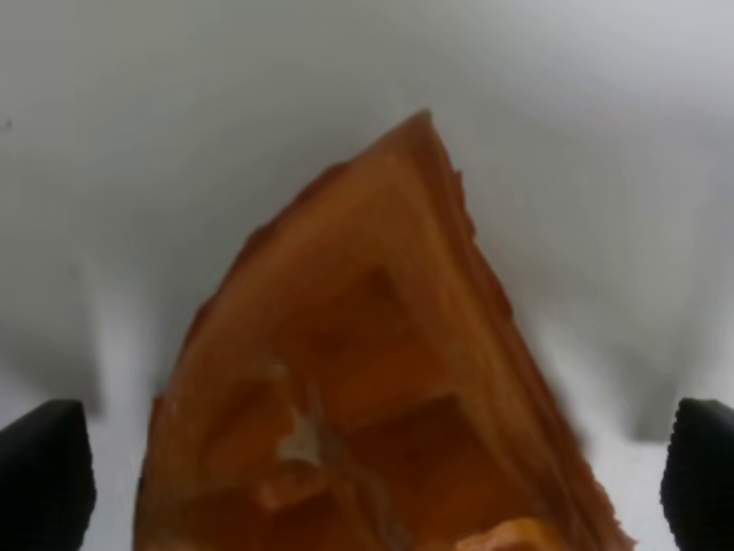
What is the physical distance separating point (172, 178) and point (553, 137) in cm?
6.0

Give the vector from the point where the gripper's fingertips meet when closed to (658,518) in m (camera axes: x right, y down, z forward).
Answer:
(0.052, 0.016, 0.013)

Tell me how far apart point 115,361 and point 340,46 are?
64 mm

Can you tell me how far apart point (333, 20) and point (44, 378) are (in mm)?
76

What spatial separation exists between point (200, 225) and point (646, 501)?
0.312 ft

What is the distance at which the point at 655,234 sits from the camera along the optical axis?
0.378 ft

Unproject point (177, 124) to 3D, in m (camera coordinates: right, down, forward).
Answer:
(-0.029, -0.023, 0.106)

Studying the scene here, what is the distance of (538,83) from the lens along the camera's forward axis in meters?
0.109

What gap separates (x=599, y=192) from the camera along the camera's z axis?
0.371 feet

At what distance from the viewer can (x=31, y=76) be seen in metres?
0.104

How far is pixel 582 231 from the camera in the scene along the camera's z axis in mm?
115

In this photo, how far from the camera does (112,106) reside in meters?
0.105

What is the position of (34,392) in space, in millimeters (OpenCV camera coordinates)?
(-57, 20, 121)

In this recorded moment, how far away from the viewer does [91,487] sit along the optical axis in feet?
0.391

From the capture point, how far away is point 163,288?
4.55 inches

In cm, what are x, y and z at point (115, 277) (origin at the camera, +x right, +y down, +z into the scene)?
(-4.1, 0.0, 11.4)

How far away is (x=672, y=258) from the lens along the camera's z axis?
117 mm

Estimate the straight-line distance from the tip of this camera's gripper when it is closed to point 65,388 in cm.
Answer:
5.6

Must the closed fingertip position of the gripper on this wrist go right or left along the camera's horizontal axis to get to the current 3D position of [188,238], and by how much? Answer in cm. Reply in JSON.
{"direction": "left", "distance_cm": 3.1}
